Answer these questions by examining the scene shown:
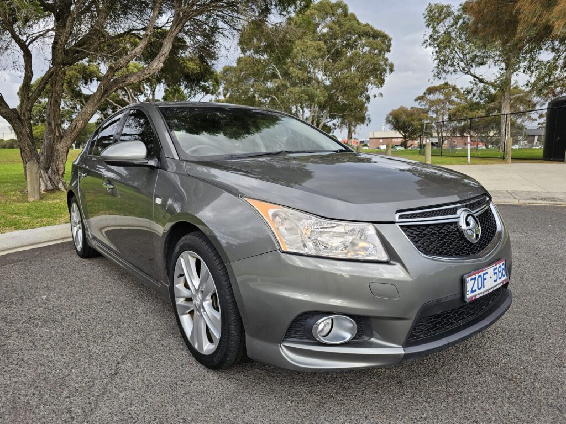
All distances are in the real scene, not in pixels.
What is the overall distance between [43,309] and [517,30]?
13.3m

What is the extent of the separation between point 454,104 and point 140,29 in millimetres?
46682

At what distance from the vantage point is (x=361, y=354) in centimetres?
172

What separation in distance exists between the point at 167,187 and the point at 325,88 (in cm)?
3091

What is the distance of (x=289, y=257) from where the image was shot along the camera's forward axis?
1.72 meters

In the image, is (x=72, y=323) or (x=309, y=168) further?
(x=72, y=323)

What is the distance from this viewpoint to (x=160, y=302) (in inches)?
122

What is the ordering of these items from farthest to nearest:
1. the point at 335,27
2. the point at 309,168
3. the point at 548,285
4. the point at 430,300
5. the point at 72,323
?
the point at 335,27
the point at 548,285
the point at 72,323
the point at 309,168
the point at 430,300

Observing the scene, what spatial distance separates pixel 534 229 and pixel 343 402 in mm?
4579

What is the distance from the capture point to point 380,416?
5.88 feet

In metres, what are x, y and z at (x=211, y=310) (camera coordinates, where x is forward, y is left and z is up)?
(2.09, 0.37, -0.51)

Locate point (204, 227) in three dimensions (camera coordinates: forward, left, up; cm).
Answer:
(201, 39, -8)

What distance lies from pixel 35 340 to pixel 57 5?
9.67m

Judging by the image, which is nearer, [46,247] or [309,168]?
[309,168]

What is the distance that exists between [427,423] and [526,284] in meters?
2.14

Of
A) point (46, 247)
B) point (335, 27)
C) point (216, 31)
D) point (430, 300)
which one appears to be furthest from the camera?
point (335, 27)

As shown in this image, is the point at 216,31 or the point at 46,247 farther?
the point at 216,31

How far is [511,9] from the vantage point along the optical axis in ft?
36.9

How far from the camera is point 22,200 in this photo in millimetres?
7906

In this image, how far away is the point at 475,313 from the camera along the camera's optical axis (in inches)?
78.6

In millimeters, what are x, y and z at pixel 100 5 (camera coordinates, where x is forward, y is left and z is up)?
(9250, 4213, 4774)

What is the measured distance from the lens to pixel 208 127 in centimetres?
289

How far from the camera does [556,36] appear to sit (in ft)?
30.2
